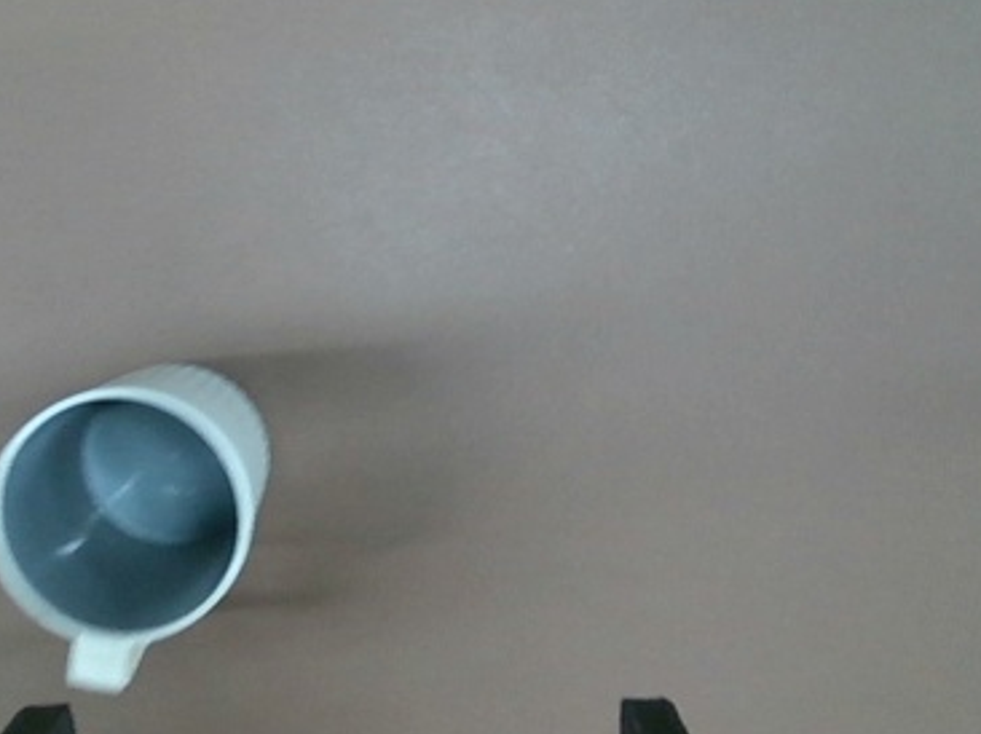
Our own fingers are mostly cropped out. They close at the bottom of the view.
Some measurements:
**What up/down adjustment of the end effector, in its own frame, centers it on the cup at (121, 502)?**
31mm down.

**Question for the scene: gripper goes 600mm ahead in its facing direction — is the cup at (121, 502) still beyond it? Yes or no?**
No.

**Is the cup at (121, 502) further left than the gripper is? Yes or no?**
Yes.

